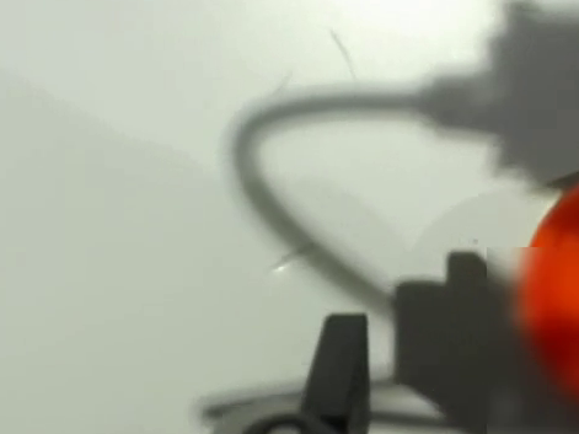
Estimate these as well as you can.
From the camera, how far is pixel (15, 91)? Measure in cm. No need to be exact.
approximately 26 centimetres
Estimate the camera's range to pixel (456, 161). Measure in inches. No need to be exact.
approximately 9 inches
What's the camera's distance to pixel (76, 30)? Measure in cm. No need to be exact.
approximately 25 centimetres
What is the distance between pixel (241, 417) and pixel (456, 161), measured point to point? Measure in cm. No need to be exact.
approximately 9 centimetres
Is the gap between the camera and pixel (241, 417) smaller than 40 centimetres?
yes
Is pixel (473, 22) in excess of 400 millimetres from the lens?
no
